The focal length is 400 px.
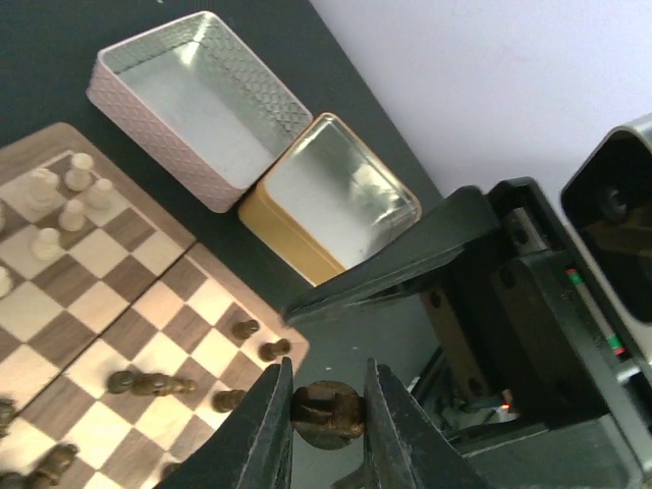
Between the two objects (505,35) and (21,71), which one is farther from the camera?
(505,35)

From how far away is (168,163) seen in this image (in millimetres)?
384

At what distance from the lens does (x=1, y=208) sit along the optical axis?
27.4cm

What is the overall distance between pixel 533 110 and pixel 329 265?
44.5cm

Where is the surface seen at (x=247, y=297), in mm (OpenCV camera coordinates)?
(-73, 46, 362)

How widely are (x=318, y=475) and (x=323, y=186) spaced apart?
32.8cm

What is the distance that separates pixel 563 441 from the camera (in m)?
0.109

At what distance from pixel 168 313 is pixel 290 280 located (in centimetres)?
14.6

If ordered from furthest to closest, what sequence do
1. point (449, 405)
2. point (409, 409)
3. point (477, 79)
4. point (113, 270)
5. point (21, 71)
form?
point (477, 79), point (449, 405), point (21, 71), point (113, 270), point (409, 409)

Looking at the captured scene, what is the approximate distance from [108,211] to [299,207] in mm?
216

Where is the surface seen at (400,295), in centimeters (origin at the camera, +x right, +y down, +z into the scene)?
(3.1, 2.1, 17.1)

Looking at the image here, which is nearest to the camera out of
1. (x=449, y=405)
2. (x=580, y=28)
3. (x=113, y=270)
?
(x=113, y=270)

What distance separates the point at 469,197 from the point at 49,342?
0.274m

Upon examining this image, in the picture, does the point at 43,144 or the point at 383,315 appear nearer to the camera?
the point at 43,144

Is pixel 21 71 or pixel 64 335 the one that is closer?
pixel 64 335

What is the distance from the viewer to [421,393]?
0.476m

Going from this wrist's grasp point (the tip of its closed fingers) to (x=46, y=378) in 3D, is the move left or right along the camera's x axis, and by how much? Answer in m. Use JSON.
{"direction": "left", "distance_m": 0.180}

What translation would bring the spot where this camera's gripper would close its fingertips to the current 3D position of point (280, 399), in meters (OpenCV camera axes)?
(-0.010, -0.003, -0.016)

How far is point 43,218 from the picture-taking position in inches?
11.29

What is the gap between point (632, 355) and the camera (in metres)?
0.123

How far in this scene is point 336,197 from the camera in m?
0.530

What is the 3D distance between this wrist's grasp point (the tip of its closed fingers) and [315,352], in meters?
0.327

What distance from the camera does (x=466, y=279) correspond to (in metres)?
0.166

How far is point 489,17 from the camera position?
0.603 meters

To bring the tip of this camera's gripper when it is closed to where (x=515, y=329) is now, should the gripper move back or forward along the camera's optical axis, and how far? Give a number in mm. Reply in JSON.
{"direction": "forward", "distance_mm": 43}

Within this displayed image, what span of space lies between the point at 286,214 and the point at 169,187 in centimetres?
11.7

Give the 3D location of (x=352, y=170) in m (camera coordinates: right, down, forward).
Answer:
(0.034, -0.103, 0.541)
